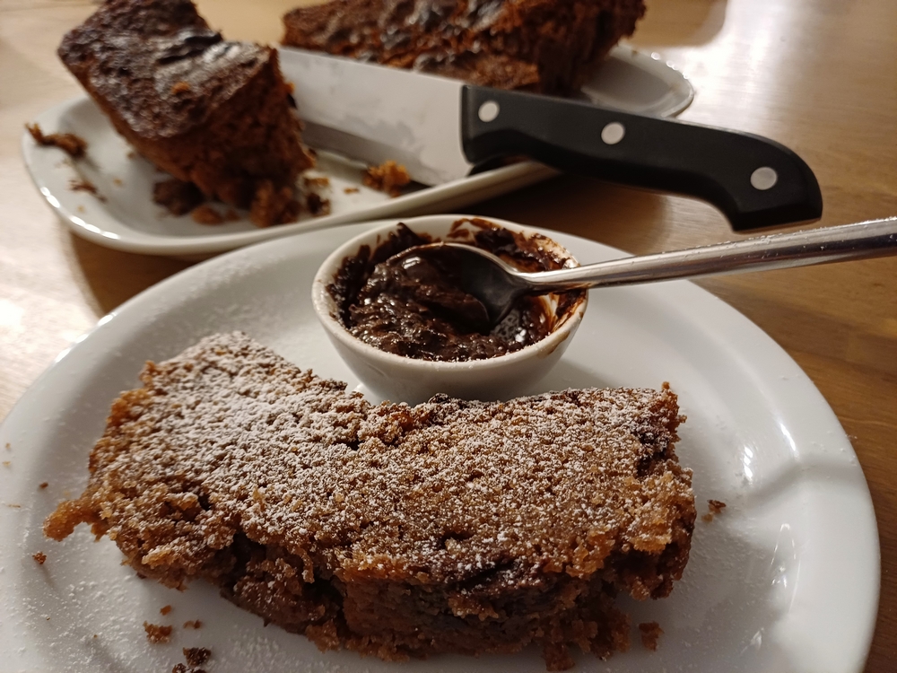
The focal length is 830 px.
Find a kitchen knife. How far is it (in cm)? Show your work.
Position in the image: (544, 137)
Opposite edges: (298, 92), (818, 187)
Apparent size = sqrt((818 - 298)^2 + (187 - 92)^2) = 529 px
True size ≈ 17.2 cm
Distance = focal length * true size / apparent size = 830 * 17.2 / 529 = 27.0 cm
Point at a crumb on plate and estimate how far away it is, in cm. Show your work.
Position in the image: (59, 141)
Opposite edges: (25, 127), (86, 151)
Apparent size = sqrt((86 - 25)^2 + (151 - 127)^2) = 66 px
True size ≈ 2.4 cm
Distance = focal length * true size / apparent size = 830 * 2.4 / 66 = 30.2 cm
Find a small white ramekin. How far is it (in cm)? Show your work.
Position in the image: (430, 371)
Opposite edges: (311, 296), (548, 369)
Apparent size = sqrt((548 - 311)^2 + (369 - 296)^2) = 248 px
True size ≈ 5.8 cm
Distance = focal length * true size / apparent size = 830 * 5.8 / 248 = 19.4 cm
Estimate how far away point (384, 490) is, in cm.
16.9
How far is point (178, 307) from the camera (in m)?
0.231
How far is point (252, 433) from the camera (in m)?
0.182
